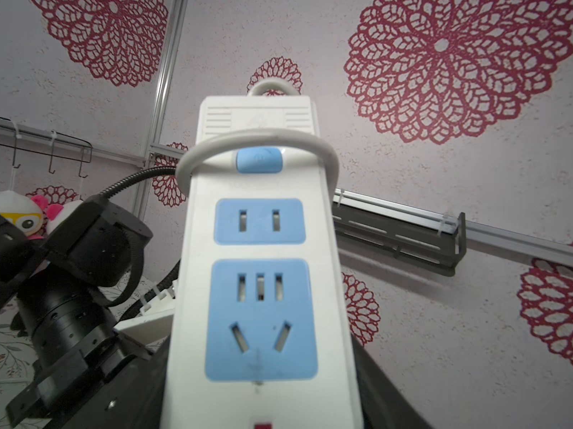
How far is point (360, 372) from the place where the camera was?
8.3 centimetres

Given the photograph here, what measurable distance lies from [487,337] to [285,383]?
590mm

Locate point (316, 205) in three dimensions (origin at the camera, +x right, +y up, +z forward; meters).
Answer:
(0.012, 0.004, 0.104)

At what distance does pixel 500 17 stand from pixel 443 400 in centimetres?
70.6

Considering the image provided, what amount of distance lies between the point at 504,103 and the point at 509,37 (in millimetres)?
116

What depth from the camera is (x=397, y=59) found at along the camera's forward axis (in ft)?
1.82

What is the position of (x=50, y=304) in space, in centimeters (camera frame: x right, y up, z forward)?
(-19.3, -6.8, 17.8)

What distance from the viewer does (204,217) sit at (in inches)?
3.69

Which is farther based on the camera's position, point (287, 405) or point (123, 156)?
point (123, 156)

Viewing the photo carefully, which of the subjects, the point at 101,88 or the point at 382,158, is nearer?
the point at 382,158

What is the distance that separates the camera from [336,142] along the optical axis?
1.976 ft

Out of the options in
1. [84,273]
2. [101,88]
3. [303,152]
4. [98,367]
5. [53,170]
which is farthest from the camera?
[101,88]

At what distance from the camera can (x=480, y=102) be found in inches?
19.78

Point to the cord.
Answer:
[256,139]

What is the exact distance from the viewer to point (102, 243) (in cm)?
19.8

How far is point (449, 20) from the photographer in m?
0.52

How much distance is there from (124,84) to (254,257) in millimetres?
891

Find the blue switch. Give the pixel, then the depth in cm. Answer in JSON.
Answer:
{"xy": [258, 161], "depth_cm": 10.7}

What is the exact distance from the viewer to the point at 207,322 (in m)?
0.08
